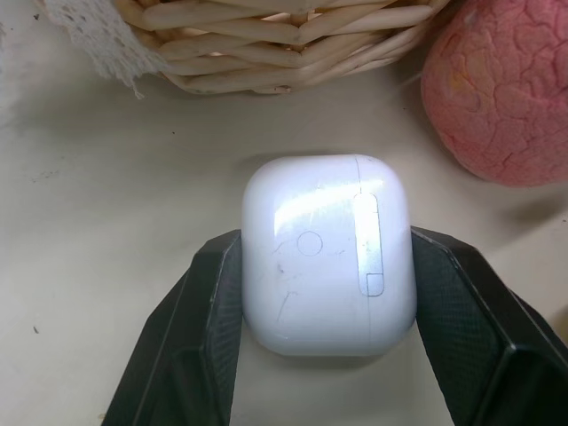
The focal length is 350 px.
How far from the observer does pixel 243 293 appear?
8.8 centimetres

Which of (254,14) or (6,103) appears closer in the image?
(254,14)

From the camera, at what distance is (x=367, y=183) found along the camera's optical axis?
9.1 cm

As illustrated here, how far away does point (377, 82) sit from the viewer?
11.8 cm

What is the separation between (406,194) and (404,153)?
0.060ft

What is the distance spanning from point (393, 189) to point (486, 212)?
0.034 metres

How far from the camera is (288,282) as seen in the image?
0.083 meters

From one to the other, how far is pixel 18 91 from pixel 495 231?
0.172 metres

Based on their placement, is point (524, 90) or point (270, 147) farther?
point (270, 147)

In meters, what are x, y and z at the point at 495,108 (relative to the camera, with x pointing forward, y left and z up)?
(0.084, -0.051, 0.026)

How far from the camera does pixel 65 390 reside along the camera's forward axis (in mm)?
97

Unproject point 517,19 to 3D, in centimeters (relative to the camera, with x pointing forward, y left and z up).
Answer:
(7.4, -5.0, 4.2)

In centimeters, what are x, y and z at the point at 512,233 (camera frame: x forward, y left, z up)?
(10.1, -6.7, -0.6)

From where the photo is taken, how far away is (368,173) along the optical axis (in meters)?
0.093

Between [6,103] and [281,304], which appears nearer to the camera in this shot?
[281,304]

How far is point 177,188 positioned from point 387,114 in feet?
0.235

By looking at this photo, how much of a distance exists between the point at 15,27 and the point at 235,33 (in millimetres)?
115

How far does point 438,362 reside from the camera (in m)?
0.077

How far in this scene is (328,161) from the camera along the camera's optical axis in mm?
98

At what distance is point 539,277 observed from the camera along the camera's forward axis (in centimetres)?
9.7

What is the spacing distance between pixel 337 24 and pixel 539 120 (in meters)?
0.050
